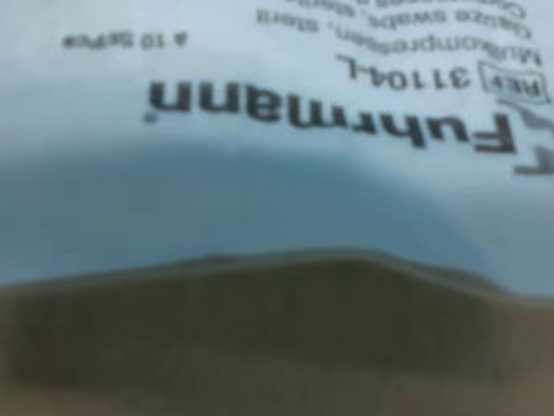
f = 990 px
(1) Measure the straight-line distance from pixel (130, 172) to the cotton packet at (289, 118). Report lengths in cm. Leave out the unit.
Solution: 1.5
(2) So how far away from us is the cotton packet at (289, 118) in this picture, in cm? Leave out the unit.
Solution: 8.9
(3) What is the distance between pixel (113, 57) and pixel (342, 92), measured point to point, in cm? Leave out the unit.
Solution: 2.1
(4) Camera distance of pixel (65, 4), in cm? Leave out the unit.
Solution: 9.5
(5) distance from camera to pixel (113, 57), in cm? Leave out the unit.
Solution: 9.0
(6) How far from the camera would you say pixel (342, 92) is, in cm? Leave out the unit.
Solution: 9.4
